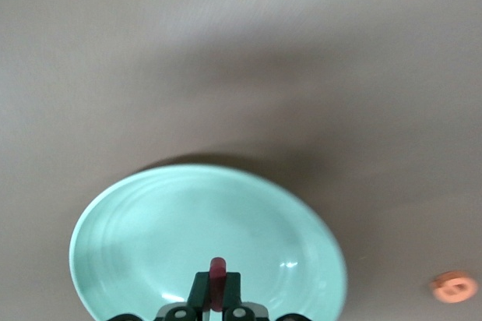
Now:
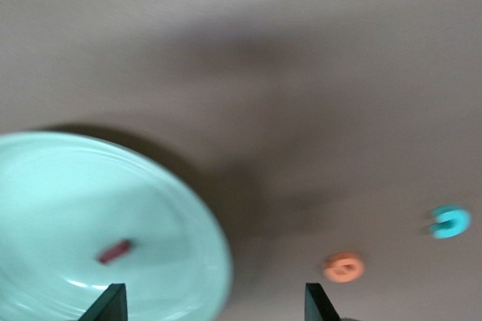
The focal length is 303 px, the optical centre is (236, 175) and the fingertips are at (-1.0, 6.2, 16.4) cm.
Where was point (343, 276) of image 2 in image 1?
[454, 297]
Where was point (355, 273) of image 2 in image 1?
[467, 293]
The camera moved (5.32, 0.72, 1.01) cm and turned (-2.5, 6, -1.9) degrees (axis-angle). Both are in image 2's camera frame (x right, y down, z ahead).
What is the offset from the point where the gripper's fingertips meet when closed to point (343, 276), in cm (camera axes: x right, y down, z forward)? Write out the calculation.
Same point in image 1: (454, 297)
Lens distortion: small
Corrected for the turn = (454, 297) rotated by (2.5, -6, 1.9) degrees = (403, 281)
Disparity in x = 403 − 343 = 60 px
Pixels from centre = 403 − 236 = 167 px
Depth = (focal length × move right − pixels from centre × move ahead) / disparity = (303 × 5.32 − 167 × 1.01) / 60 = (1611.96 − 168.67) / 60 = 1443.29 / 60 = 24.1 cm
Right of the camera ≈ 8.6 cm
Down from the camera ≈ 8.1 cm
From the fingertips = (right, down, depth) − fingertips = (8.6, 8.1, 24.1) − (-1.0, 6.2, 16.4) = (9.6, 1.9, 7.7) cm
Between the fingers? no
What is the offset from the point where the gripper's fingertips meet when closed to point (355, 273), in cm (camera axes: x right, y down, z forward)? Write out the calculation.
Same point in image 1: (467, 293)
Lens distortion: small
Corrected for the turn = (467, 293) rotated by (2.5, -6, 1.9) degrees = (414, 277)
Disparity in x = 414 − 355 = 59 px
Pixels from centre = 414 − 236 = 178 px
Depth = (focal length × move right − pixels from centre × move ahead) / disparity = (303 × 5.32 − 178 × 1.01) / 59 = (1611.96 − 179.78) / 59 = 1432.18 / 59 = 24.3 cm
Right of the camera = (x − centre x) × depth / focal length = (355 − 236) × 24.3 / 303 = 9.5 cm
Down from the camera = (y − centre y) × depth / focal length = (273 − 175) × 24.3 / 303 = 7.9 cm
From the fingertips = (right, down, depth) − fingertips = (9.5, 7.9, 24.3) − (-1.0, 6.2, 16.4) = (10.5, 1.7, 7.9) cm
Between the fingers? no
